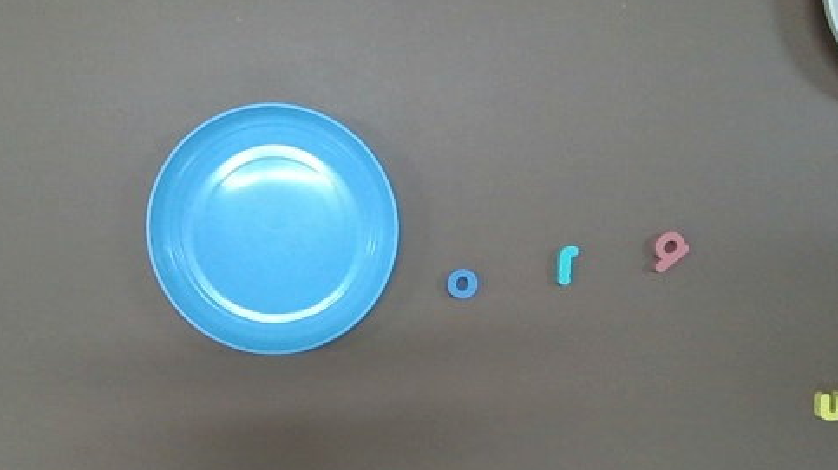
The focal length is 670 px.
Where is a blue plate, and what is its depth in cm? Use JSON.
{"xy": [274, 221], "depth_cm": 54.6}
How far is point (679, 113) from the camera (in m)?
0.544
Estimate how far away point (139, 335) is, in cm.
55.9
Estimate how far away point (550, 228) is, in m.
0.554
